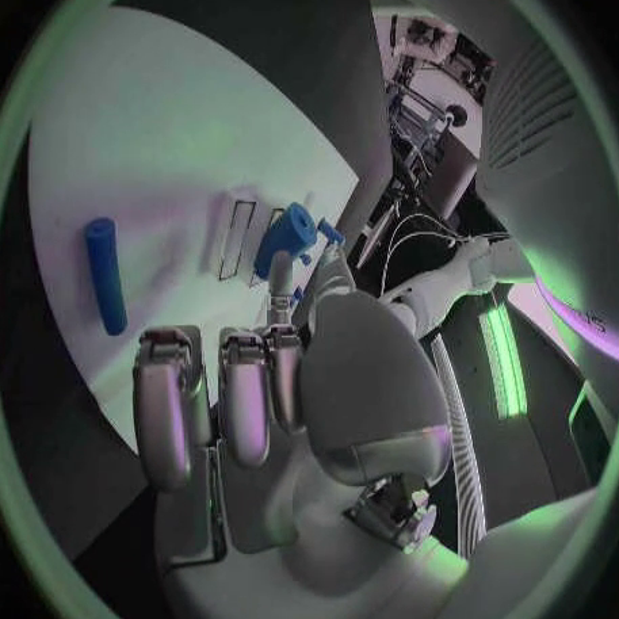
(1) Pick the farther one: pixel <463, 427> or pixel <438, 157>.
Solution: My answer is pixel <463, 427>.
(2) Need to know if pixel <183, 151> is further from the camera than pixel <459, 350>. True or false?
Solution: False
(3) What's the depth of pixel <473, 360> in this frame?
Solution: Around 5.9 ft.
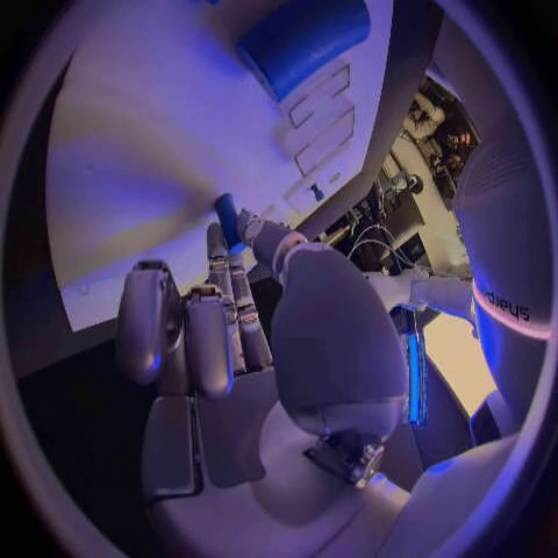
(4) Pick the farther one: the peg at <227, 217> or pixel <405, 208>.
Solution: My answer is pixel <405, 208>.
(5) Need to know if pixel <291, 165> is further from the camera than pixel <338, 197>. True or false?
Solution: False
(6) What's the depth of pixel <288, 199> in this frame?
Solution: Around 0.7 ft.
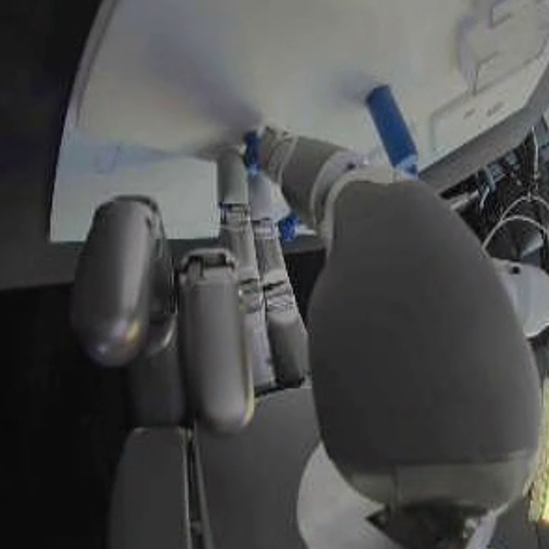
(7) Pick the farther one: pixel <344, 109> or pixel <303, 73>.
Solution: My answer is pixel <344, 109>.
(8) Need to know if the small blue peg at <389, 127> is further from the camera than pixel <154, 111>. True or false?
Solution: True
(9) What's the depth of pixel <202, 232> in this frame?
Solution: Around 0.8 ft.
